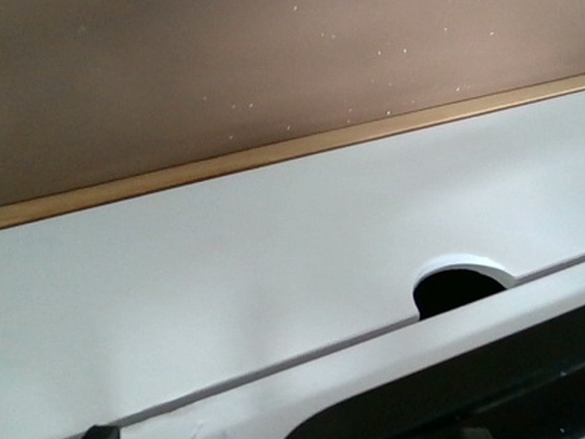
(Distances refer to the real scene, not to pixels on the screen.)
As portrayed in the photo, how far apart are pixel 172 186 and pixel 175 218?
0.064 ft

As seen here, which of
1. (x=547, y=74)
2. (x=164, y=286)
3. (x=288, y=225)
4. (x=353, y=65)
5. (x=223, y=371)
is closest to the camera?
(x=223, y=371)

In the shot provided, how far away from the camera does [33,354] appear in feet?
0.625

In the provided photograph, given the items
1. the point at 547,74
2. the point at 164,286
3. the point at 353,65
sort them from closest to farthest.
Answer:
the point at 164,286 < the point at 353,65 < the point at 547,74

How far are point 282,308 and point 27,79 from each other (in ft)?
0.400

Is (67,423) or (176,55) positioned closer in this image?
(67,423)

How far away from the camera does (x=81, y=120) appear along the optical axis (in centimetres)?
22.7

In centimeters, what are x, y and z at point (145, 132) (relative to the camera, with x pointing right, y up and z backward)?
(-6.0, 3.6, -24.0)

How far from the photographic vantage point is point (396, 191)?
24.4cm

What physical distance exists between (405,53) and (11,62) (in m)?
0.162

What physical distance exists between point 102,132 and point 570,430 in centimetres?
19.7

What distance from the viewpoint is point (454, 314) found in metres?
0.192

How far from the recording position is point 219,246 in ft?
0.737

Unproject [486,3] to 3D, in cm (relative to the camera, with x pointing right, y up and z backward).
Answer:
(9.0, 10.0, -26.1)

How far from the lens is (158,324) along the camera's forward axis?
0.197m

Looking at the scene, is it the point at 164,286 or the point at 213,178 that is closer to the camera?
the point at 164,286

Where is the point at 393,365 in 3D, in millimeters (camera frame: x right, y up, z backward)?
(32, -46, -178)

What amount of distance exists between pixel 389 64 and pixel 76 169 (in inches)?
5.69

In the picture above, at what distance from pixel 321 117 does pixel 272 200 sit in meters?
0.051

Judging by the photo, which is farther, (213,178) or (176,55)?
(213,178)

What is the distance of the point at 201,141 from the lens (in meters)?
0.253

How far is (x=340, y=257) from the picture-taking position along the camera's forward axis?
217 millimetres

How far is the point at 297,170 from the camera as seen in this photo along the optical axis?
258 mm
